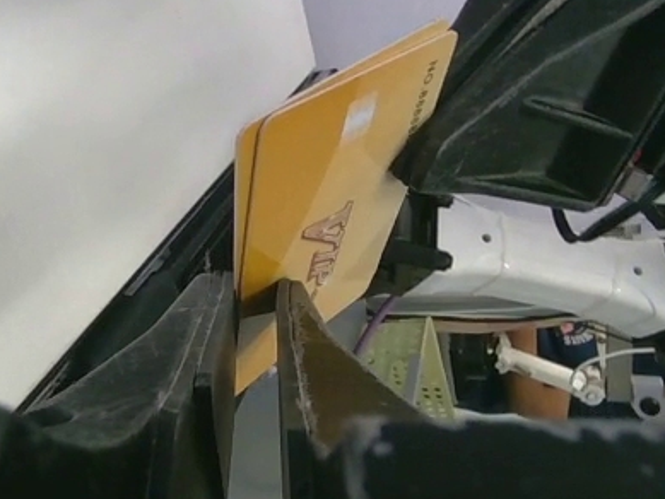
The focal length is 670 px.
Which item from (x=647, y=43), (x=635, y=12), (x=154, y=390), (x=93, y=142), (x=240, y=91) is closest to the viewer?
(x=154, y=390)

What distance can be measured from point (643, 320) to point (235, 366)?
0.42 m

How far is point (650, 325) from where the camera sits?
495 mm

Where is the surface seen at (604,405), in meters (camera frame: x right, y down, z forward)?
(0.345, 0.198, 0.891)

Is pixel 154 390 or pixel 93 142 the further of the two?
pixel 93 142

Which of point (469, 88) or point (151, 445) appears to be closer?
point (151, 445)

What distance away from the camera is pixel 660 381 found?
2.819 ft

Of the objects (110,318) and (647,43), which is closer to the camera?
(647,43)

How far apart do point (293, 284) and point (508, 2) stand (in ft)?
0.30

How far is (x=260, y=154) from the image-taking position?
11.2 centimetres

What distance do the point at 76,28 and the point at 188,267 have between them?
16.9 cm

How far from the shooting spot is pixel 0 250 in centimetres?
29.1

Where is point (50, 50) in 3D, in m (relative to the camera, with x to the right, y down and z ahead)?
(-0.143, -0.101, 0.323)

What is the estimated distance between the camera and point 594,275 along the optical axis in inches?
18.87

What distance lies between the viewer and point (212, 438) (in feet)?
0.34

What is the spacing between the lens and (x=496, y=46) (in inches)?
6.37

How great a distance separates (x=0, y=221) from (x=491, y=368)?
1.36 metres

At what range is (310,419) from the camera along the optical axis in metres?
0.07

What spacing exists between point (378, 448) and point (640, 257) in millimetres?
509

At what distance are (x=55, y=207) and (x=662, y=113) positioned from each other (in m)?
0.27

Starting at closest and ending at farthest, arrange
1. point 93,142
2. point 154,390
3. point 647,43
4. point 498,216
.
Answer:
point 154,390 < point 647,43 < point 93,142 < point 498,216

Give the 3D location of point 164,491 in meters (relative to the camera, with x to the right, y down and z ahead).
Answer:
(-0.017, 0.024, 0.066)

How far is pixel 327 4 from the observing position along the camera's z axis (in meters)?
0.71
